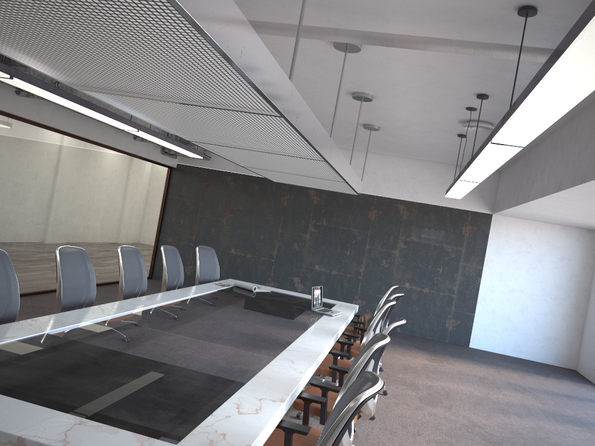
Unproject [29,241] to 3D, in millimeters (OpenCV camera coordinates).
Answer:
(-3796, 260, 7311)

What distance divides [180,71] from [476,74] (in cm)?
326

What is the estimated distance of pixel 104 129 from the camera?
8362 millimetres

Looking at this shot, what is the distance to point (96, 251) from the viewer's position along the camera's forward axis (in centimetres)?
894

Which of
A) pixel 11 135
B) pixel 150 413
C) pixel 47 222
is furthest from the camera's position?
pixel 47 222

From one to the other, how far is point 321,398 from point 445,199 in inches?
288

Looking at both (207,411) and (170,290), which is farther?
(170,290)

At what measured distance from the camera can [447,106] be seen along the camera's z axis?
234 inches

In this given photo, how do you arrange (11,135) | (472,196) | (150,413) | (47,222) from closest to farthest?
(150,413) < (11,135) < (47,222) < (472,196)

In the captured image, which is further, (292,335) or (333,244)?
(333,244)

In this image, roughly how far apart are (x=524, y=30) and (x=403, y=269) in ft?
23.0

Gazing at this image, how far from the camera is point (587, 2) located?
314 cm

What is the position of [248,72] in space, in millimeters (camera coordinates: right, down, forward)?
(-210, -643, 2208)

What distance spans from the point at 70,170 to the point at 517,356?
27.5 ft

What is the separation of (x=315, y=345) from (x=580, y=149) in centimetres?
323

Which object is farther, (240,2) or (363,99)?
(363,99)

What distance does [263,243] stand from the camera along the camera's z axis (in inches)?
417

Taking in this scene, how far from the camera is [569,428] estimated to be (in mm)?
5746

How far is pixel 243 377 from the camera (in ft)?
10.1

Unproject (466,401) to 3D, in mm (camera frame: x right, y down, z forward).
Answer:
(1996, 2106, 6072)

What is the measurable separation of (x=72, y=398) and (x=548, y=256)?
9.08 meters

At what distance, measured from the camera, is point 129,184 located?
31.5 ft

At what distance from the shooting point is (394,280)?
394 inches
